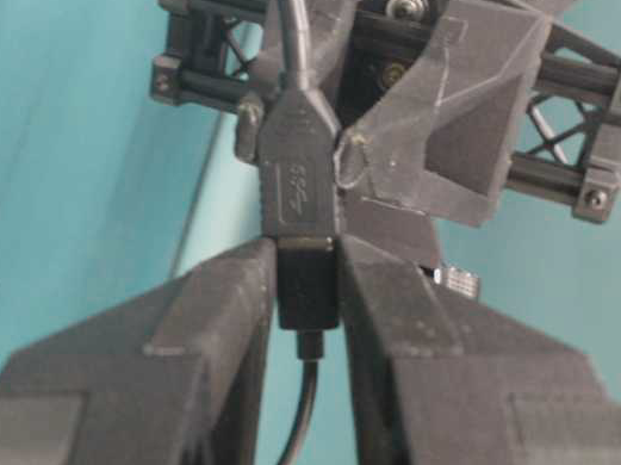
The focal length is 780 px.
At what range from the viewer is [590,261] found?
2.056ft

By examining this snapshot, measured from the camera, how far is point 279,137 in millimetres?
134

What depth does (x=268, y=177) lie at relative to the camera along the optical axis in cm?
13.6

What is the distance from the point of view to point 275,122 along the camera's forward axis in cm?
13.4

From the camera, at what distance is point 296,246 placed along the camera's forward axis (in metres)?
0.156

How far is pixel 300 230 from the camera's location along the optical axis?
157 millimetres

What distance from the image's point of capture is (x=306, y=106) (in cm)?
13.3

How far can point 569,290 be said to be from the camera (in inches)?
24.69

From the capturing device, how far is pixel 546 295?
632 millimetres
